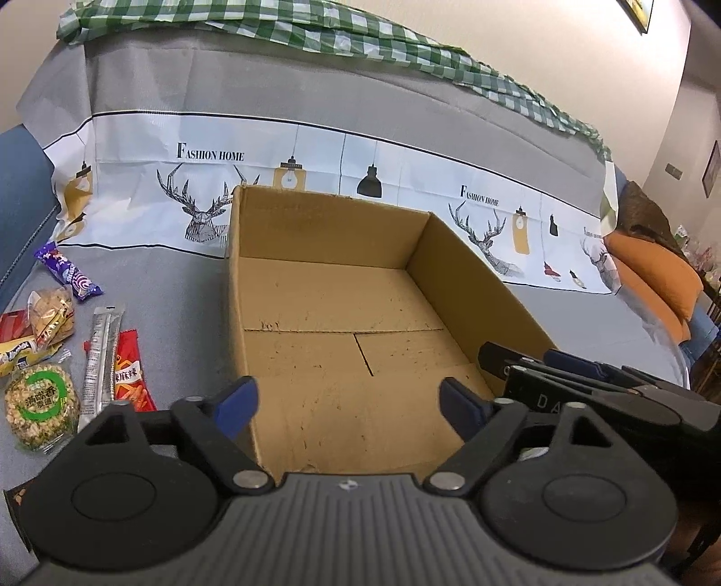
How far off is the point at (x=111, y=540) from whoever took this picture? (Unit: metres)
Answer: 0.03
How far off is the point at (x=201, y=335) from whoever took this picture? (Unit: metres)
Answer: 0.35
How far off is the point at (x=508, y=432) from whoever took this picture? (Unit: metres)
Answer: 0.08
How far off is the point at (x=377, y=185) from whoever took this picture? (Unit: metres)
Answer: 0.68
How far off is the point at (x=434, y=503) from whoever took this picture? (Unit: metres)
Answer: 0.05
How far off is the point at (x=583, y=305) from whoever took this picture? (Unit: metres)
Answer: 0.74
